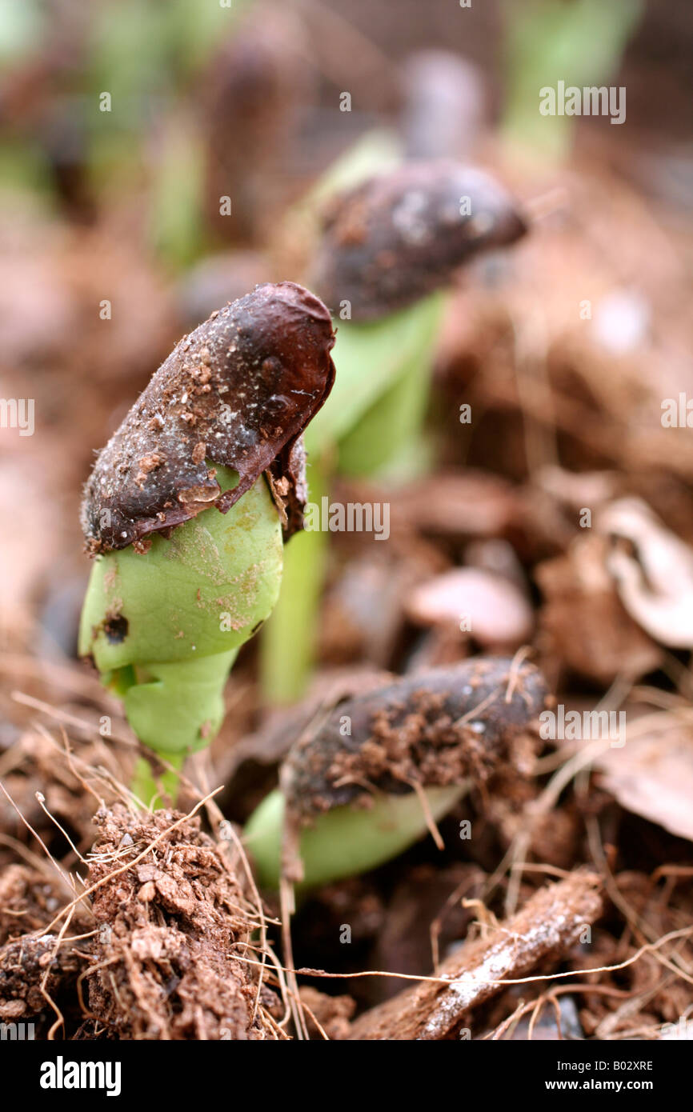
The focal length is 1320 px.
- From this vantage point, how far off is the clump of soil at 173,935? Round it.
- Somewhere near 3 in.
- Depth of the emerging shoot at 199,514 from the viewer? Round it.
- It's roughly 3 in from the lens.
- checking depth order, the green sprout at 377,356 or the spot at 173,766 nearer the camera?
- the spot at 173,766
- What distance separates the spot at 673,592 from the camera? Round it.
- 4 in.
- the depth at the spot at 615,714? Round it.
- Roughly 4 in.
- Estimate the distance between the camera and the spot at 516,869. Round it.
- Roughly 4 in.
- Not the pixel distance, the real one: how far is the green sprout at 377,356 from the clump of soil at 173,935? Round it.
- The distance is about 2 in.
